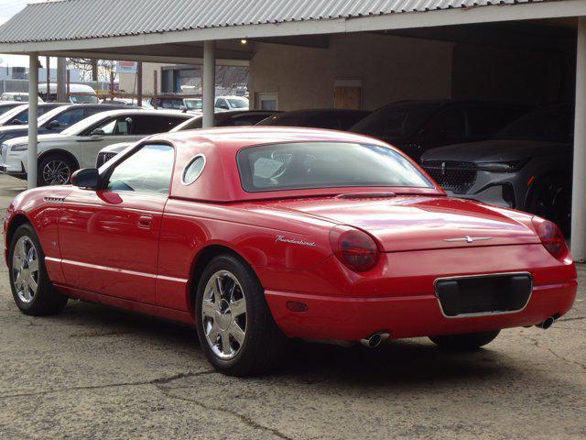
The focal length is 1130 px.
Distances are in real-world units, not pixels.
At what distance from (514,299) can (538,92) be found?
18.0 metres

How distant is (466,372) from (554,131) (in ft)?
26.9

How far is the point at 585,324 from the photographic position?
26.1 feet

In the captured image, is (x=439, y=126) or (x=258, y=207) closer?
(x=258, y=207)

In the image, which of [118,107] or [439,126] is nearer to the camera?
[439,126]

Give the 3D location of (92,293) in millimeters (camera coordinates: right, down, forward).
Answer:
(-1325, 488, 7465)

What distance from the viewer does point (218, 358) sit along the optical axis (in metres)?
6.18

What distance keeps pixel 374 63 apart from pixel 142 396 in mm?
18267

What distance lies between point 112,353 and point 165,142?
1.41m

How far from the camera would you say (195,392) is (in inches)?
227

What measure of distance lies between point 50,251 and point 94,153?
1372cm

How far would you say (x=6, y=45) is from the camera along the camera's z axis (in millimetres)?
21250

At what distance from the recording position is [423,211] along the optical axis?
6.13m

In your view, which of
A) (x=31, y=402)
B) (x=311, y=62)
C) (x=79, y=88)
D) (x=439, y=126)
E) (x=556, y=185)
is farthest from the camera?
(x=79, y=88)

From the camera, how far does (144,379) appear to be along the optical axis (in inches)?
239

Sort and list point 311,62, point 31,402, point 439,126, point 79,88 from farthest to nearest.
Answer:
1. point 79,88
2. point 311,62
3. point 439,126
4. point 31,402

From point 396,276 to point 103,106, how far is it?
66.7 ft

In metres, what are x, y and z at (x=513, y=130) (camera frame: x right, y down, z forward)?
(2.82, -1.14, 14.43)

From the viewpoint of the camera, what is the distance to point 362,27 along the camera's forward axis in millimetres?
13367

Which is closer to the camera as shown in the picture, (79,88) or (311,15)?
(311,15)

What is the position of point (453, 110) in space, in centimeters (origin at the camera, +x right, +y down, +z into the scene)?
(230, -157, 1612)

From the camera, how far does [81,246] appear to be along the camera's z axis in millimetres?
7473

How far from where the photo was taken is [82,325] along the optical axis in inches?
306
